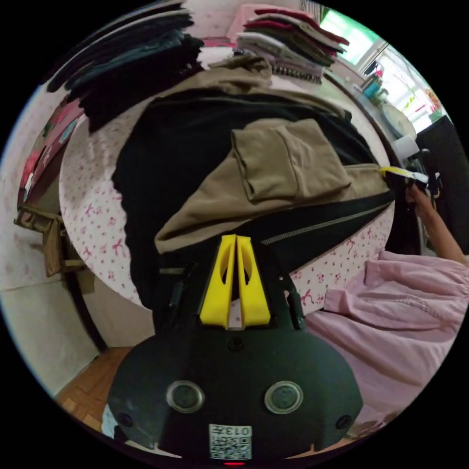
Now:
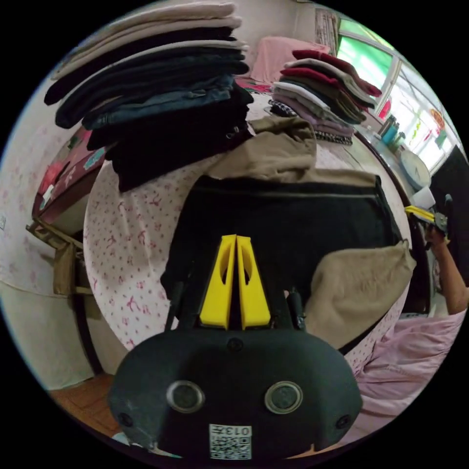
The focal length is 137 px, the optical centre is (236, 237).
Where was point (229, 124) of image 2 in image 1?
[182, 63]
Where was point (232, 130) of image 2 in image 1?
[185, 67]
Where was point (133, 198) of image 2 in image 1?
[100, 133]
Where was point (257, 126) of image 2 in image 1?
[214, 65]
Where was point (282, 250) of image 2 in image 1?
[220, 135]
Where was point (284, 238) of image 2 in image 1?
[223, 127]
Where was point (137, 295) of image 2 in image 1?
[94, 200]
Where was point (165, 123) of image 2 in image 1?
[126, 70]
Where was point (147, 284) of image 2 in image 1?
[102, 187]
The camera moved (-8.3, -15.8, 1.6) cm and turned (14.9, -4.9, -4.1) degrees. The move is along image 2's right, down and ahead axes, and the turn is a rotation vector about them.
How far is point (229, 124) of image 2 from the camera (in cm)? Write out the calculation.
In image 1: (182, 63)
Lens distortion: too large to triangulate
Depth by eye ≈ 28.4 cm
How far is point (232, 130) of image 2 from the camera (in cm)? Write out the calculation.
In image 1: (185, 67)
Lens distortion: too large to triangulate
Depth by eye ≈ 30.3 cm
